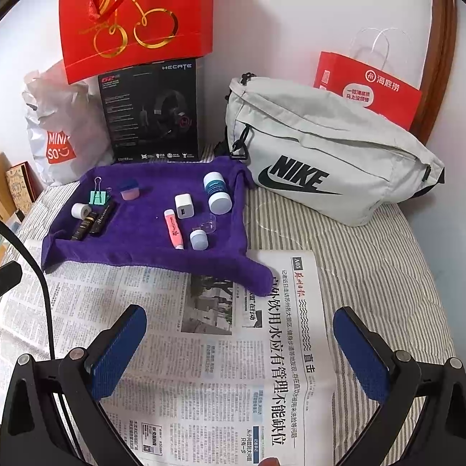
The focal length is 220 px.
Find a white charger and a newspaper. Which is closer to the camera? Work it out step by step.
White charger: at (184, 206), depth ≈ 32.9 cm
Newspaper: at (228, 377), depth ≈ 20.7 cm
Depths: 20.7 < 32.9
Closer: newspaper
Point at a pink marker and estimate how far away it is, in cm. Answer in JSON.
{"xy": [174, 232], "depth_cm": 31.1}
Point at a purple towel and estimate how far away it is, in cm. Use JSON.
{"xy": [134, 238], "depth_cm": 31.4}
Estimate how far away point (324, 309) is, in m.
0.267
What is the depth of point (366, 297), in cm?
27.9
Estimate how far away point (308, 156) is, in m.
0.312
